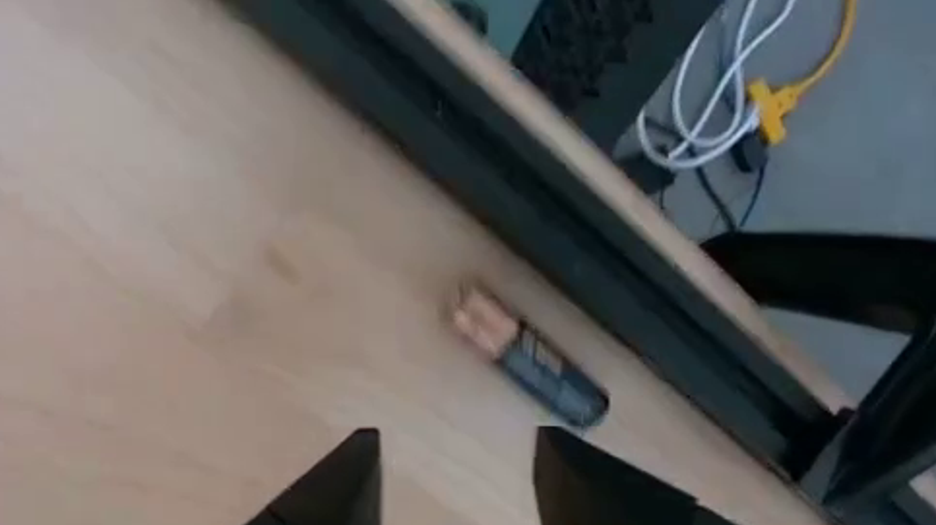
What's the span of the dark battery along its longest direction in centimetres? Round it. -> 5
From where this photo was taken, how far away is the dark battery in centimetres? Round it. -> 15
